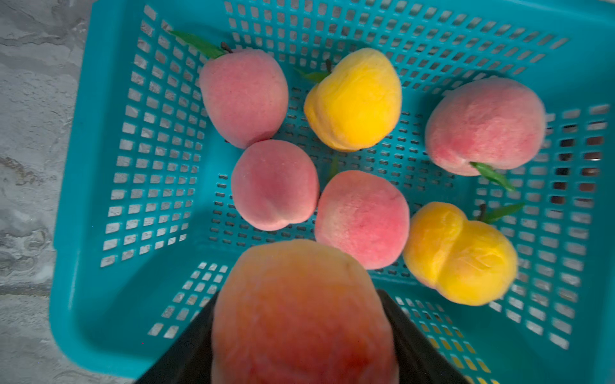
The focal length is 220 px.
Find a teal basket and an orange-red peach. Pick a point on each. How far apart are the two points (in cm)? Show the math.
Teal basket: pixel (154, 235), depth ≈ 17.8 cm
Orange-red peach: pixel (302, 328), depth ≈ 6.3 cm
Difference in the image plane ≈ 12.2 cm
Depth difference = 17.8 - 6.3 = 11.5 cm
Total distance = √(difference in the image plane² + depth difference²) = √(12.2² + 11.5²) = 16.8 cm
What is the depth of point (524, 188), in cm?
18.7
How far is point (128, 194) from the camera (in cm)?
15.3
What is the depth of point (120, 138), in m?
0.143
